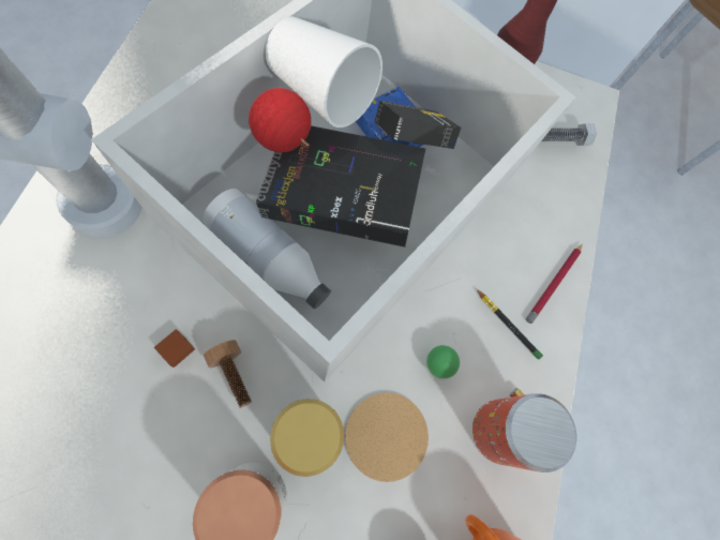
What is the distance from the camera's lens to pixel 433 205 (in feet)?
2.101

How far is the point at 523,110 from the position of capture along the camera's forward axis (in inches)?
22.12

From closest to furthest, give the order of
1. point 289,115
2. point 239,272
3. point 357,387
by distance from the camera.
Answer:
1. point 239,272
2. point 289,115
3. point 357,387

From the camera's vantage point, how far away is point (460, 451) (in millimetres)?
543

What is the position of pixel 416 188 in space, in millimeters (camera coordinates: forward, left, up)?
(532, -64, 94)

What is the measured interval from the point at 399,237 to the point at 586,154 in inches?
14.85

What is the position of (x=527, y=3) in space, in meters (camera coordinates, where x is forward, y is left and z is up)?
(0.520, -0.190, 0.301)

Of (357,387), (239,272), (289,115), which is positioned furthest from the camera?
(357,387)

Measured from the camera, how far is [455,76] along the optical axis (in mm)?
601

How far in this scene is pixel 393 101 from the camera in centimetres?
65.5

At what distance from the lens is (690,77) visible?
5.932 feet

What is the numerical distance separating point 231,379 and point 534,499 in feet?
1.224

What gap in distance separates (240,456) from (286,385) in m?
0.090

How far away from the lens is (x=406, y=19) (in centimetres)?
59.2

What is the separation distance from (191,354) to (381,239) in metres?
0.258

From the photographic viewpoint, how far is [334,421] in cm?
42.4

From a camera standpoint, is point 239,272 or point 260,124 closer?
point 239,272

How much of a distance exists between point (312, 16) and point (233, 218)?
249 millimetres

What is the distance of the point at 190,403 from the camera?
532 millimetres

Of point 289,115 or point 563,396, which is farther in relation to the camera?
point 563,396

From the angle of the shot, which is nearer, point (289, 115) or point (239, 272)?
point (239, 272)

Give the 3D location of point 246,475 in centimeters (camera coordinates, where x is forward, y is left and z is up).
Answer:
(41.5, 9.9, -18.1)

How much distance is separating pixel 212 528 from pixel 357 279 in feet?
1.016
